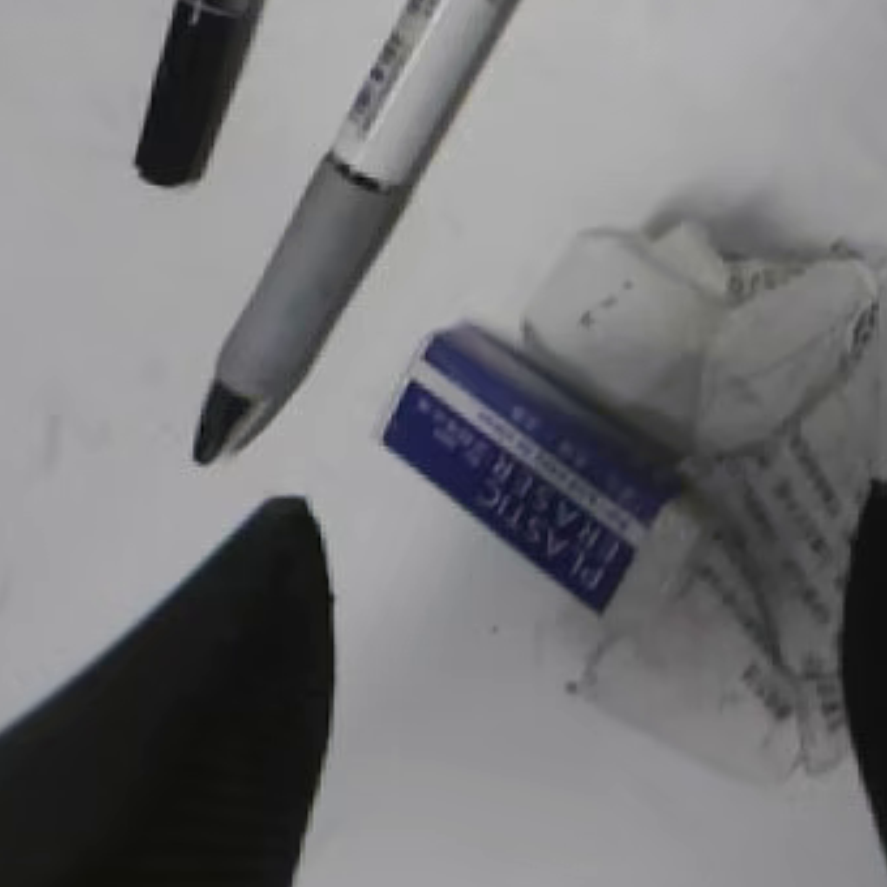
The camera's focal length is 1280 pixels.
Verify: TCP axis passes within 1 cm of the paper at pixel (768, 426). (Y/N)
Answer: N
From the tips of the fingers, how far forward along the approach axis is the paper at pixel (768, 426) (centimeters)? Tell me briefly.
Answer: Roughly 4.6 cm.
